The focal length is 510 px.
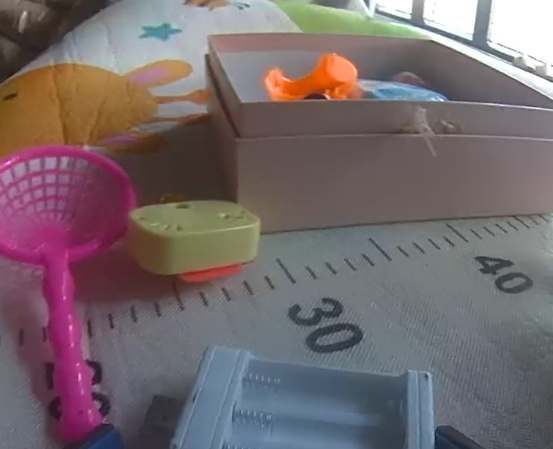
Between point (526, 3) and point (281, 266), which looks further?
point (526, 3)

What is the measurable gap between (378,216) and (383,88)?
0.11 m

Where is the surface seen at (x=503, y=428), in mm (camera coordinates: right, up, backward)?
(81, -69, -156)

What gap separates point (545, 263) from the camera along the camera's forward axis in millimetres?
246

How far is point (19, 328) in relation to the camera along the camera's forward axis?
19.2 centimetres

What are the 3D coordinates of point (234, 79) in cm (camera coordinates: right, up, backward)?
(-3.4, 11.9, -40.4)

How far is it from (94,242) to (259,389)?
10.8cm

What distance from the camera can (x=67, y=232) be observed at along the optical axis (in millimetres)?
234

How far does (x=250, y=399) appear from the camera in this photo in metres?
0.15

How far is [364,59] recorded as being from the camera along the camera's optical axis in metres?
0.42

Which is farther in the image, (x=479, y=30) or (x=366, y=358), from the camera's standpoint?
(x=479, y=30)

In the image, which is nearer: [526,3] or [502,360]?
[502,360]

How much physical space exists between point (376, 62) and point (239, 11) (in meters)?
0.24

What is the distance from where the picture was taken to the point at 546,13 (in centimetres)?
239.0

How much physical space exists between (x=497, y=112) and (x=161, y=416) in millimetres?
220

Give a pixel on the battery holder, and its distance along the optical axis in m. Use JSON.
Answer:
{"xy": [299, 433], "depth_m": 0.140}

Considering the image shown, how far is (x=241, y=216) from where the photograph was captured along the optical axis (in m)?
0.23

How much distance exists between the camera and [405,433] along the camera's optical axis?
0.437 feet
